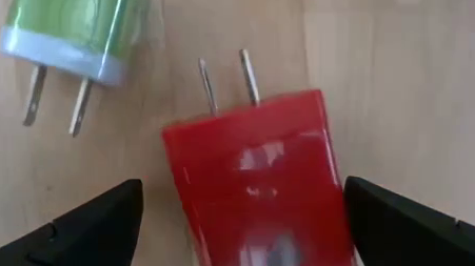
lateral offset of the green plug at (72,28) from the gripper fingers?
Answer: 1.7 in to the left, more or less.
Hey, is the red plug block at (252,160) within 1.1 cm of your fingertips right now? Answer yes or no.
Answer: no
